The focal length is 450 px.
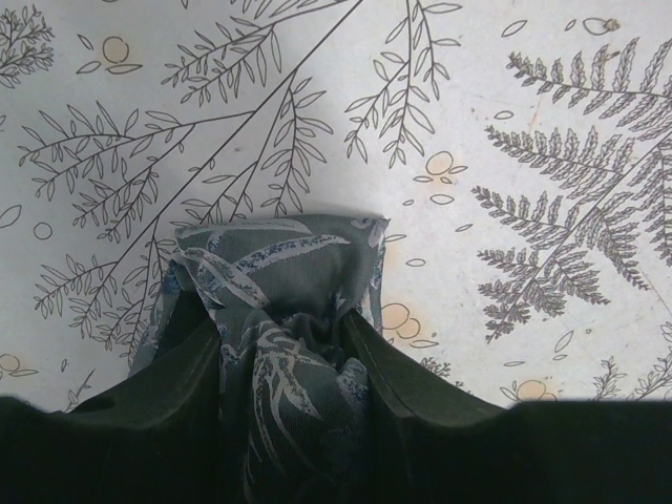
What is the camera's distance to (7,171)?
132 millimetres

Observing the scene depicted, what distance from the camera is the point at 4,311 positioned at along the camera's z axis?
147 mm

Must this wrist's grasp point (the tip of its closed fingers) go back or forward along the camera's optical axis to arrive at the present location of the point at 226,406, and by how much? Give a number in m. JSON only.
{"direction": "back", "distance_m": 0.043}

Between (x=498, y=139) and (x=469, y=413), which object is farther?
(x=498, y=139)

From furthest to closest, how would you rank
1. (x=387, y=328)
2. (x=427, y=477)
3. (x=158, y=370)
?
(x=387, y=328), (x=158, y=370), (x=427, y=477)

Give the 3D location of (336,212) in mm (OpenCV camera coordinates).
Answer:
(0, -12, 142)

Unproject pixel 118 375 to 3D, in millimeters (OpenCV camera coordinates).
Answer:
(-80, 45, 158)

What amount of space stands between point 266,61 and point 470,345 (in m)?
0.114

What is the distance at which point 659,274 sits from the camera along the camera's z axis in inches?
6.11

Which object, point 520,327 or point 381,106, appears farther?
point 520,327

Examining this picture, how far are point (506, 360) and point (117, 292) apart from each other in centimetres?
13.7

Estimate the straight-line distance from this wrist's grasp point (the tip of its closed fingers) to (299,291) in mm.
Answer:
20

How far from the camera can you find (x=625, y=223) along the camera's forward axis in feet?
0.487

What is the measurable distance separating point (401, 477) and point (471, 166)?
0.101 m

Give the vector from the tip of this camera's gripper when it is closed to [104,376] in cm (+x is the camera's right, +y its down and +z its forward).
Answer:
(-7.0, 2.5, 0.9)

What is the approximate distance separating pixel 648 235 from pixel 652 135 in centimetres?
3.1

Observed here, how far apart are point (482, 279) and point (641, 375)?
0.071m

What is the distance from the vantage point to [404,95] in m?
0.132

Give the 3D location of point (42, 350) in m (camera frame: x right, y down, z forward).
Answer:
(-0.106, 0.035, 0.153)

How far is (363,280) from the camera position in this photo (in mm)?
139

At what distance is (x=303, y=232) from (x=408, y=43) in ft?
0.198

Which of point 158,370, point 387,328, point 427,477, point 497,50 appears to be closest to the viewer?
point 427,477

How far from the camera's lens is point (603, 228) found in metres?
0.149

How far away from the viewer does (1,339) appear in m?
0.150

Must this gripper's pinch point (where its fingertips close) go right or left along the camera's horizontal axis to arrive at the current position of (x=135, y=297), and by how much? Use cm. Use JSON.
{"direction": "left", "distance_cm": 5.3}

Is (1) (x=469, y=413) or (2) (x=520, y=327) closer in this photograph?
(1) (x=469, y=413)

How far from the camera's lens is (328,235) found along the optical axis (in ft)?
0.443
